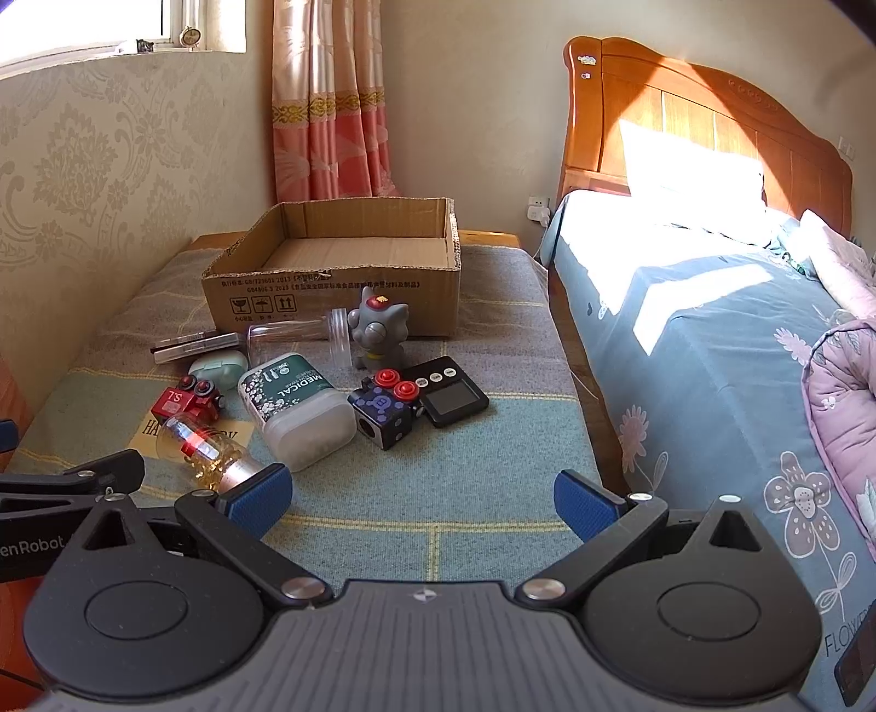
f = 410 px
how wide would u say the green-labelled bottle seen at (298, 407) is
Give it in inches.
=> about 2.5 inches
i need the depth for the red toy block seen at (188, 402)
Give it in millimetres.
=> about 298 millimetres
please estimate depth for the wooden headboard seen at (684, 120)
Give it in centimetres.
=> about 110.1 centimetres
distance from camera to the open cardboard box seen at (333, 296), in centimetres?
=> about 37.1 centimetres
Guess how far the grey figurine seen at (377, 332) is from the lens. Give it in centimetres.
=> about 32.6 centimetres
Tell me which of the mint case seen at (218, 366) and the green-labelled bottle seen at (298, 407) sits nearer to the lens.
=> the green-labelled bottle
